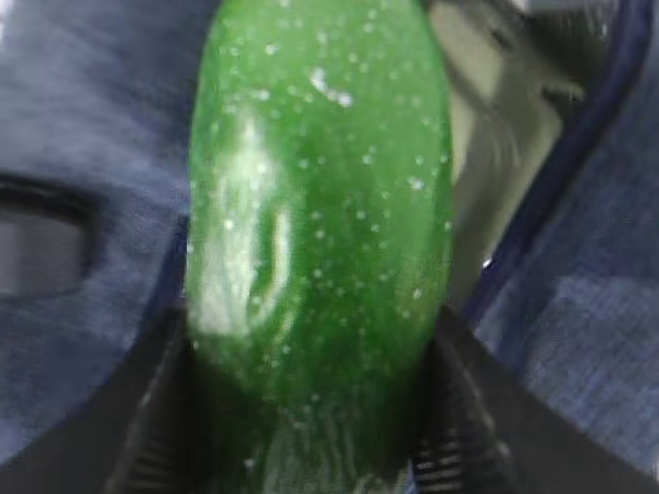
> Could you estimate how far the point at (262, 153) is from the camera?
8.5 cm.
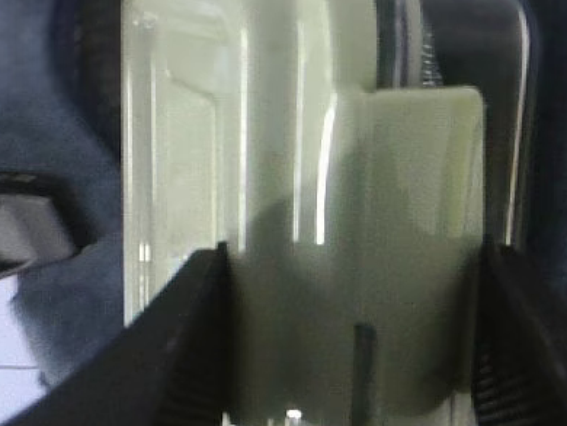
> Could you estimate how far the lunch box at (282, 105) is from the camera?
9.9 cm.
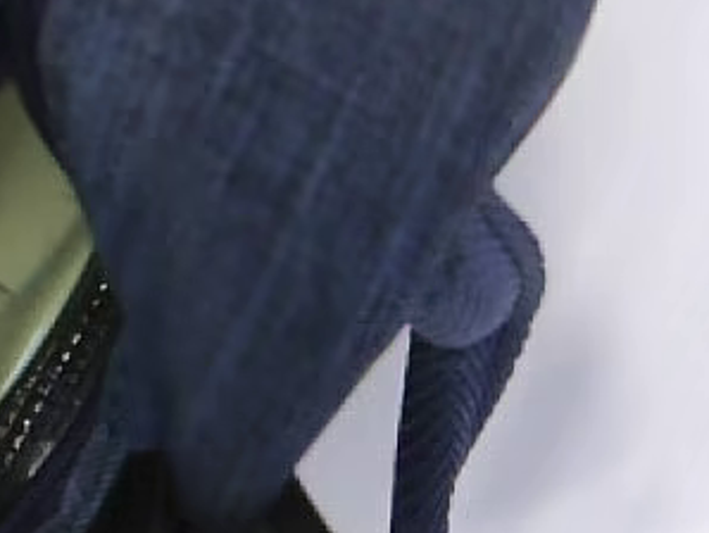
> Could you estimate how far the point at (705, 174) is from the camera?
34.0 cm.
